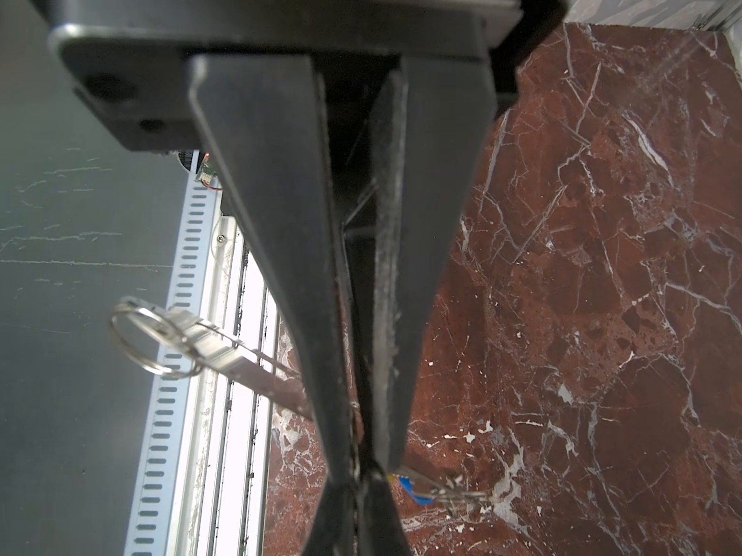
My fingers need to get to the blue key @ (408, 489). Left or right, up or down, forward or back, by how much each? (in inches) Digits only. Positive means right and up and forward.
[2.5, -10.3, 5.8]
